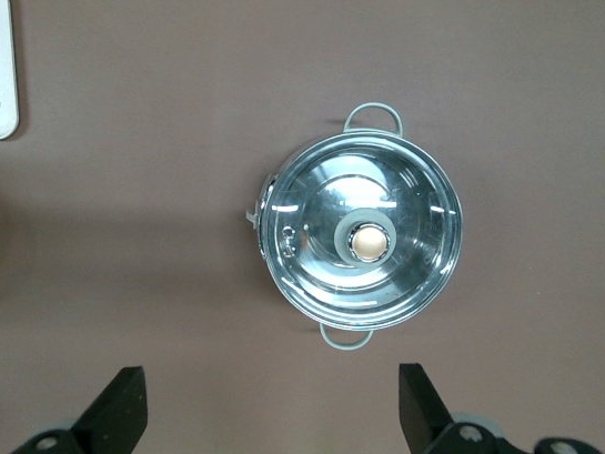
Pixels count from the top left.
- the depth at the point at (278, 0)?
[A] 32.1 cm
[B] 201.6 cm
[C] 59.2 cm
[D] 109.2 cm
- [C]
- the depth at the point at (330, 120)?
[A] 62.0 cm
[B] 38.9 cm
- [A]
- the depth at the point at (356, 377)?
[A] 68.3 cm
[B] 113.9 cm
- [A]
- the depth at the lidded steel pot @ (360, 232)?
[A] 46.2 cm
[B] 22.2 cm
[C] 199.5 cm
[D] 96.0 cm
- [A]
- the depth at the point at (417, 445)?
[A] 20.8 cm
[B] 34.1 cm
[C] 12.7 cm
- [C]
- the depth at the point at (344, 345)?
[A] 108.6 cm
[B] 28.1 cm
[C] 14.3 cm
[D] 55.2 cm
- [D]
